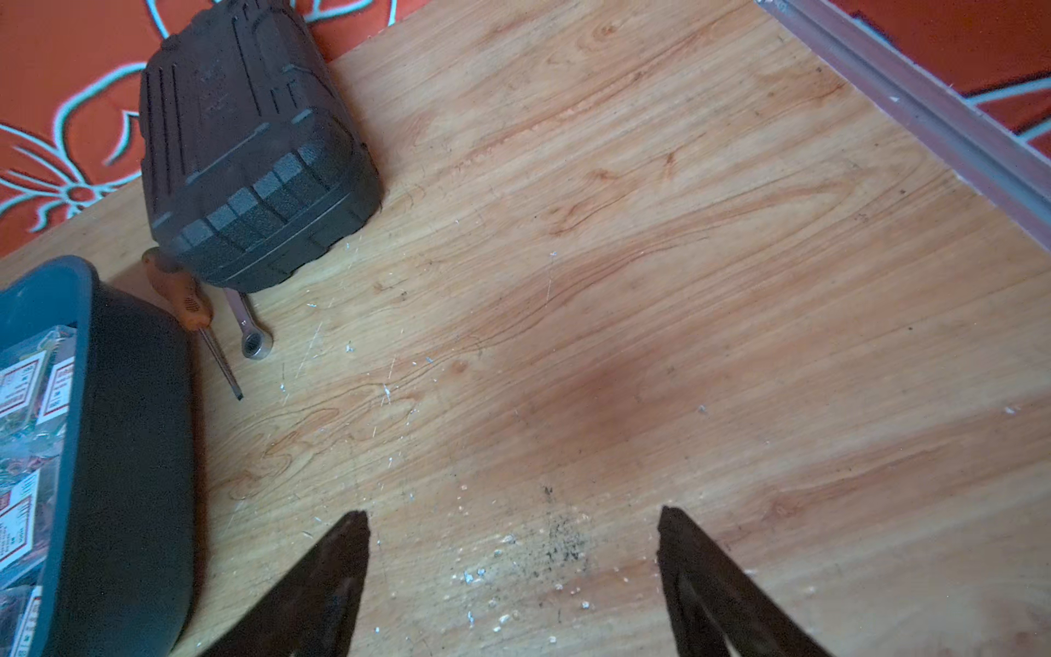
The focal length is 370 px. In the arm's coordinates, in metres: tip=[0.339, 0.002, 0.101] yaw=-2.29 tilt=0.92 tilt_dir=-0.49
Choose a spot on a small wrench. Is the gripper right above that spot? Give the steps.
Small wrench: pixel (257, 340)
Going straight down, the gripper lands at: (570, 516)
Offset right in the picture ≈ -0.212 m
Offset up in the picture ≈ 0.100 m
Picture right, in the arm's axes = (cos(yaw), sin(yaw)) = (cos(-2.29), sin(-2.29)) = (-0.659, -0.752)
Picture up, in the arm's axes = (-sin(yaw), cos(yaw)) = (0.752, -0.659)
Move = offset right × picture right + offset up × picture up = -0.212 × (-0.659, -0.752) + 0.100 × (0.752, -0.659) = (0.215, 0.094) m
New position = tip + move = (0.339, 0.002) + (0.215, 0.094) = (0.554, 0.096) m
Distance to move = √(0.215² + 0.094²) = 0.235 m
Lined up (within 0.02 m)? 0.235 ≥ 0.02, so no
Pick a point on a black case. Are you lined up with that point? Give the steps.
Black case: pixel (260, 179)
Going straight down, the gripper lands at: (570, 516)
Offset right in the picture ≈ -0.159 m
Offset up in the picture ≈ 0.165 m
Picture right, in the arm's axes = (cos(yaw), sin(yaw)) = (cos(-2.29), sin(-2.29)) = (-0.659, -0.752)
Picture up, in the arm's axes = (-sin(yaw), cos(yaw)) = (0.752, -0.659)
Move = offset right × picture right + offset up × picture up = -0.159 × (-0.659, -0.752) + 0.165 × (0.752, -0.659) = (0.229, 0.011) m
New position = tip + move = (0.339, 0.002) + (0.229, 0.011) = (0.568, 0.013) m
Distance to move = √(0.229² + 0.011²) = 0.229 m
Lined up (within 0.02 m)? 0.229 ≥ 0.02, so no
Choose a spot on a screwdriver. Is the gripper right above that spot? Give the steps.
Screwdriver: pixel (173, 281)
Going straight down, the gripper lands at: (570, 516)
Offset right in the picture ≈ -0.290 m
Offset up in the picture ≈ 0.146 m
Picture right, in the arm's axes = (cos(yaw), sin(yaw)) = (cos(-2.29), sin(-2.29)) = (-0.659, -0.752)
Picture up, in the arm's axes = (-sin(yaw), cos(yaw)) = (0.752, -0.659)
Move = offset right × picture right + offset up × picture up = -0.290 × (-0.659, -0.752) + 0.146 × (0.752, -0.659) = (0.301, 0.122) m
New position = tip + move = (0.339, 0.002) + (0.301, 0.122) = (0.640, 0.124) m
Distance to move = √(0.301² + 0.122²) = 0.325 m
Lined up (within 0.02 m)? 0.325 ≥ 0.02, so no
